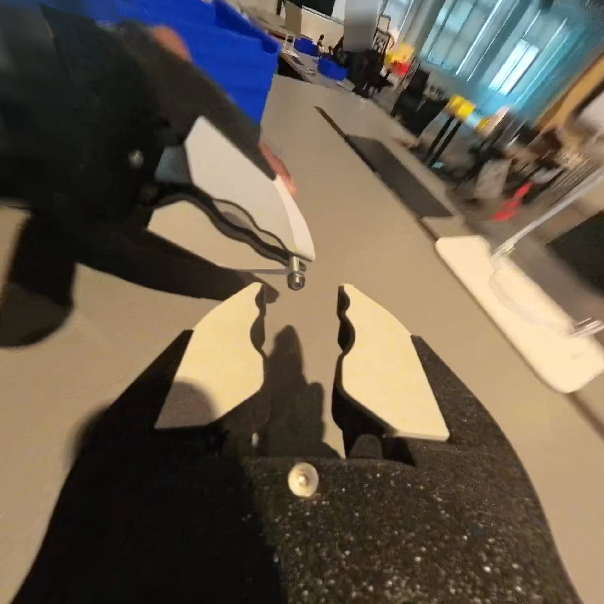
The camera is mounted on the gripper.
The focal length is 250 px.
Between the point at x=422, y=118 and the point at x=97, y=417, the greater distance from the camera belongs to the point at x=422, y=118.
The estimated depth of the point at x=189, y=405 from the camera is 66 millimetres.
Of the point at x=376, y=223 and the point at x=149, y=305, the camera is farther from the point at x=376, y=223.
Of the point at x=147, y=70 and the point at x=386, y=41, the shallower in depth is the point at x=147, y=70.
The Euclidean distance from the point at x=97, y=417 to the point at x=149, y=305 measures 74 millimetres.
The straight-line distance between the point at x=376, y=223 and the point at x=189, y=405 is 334 millimetres.
